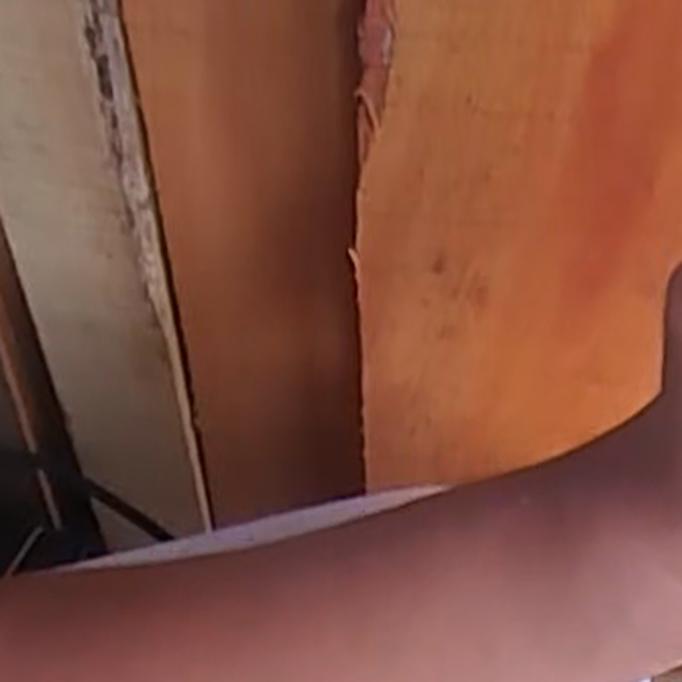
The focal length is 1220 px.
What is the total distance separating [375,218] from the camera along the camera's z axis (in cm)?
42.1

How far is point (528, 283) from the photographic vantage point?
43.0 centimetres

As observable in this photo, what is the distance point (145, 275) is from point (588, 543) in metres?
0.285

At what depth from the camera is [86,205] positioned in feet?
1.530

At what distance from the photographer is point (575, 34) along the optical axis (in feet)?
1.173

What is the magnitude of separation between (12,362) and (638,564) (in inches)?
14.91

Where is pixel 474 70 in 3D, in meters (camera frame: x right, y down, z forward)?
(0.041, -0.083, 0.372)

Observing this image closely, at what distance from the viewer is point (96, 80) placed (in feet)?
1.398

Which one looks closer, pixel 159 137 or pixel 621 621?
pixel 621 621

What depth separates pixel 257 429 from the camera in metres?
0.541

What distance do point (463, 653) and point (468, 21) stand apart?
191mm

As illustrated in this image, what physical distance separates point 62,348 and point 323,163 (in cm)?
16.8

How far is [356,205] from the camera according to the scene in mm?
420

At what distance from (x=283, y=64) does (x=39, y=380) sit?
22.4 cm

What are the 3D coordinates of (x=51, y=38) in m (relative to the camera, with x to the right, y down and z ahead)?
(-0.094, -0.100, 0.417)

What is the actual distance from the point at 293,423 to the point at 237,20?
0.198m

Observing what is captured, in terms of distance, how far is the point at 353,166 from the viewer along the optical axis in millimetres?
424

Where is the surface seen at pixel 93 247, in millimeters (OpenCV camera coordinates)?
(-94, -36, 485)

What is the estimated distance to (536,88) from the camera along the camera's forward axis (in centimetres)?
37.2
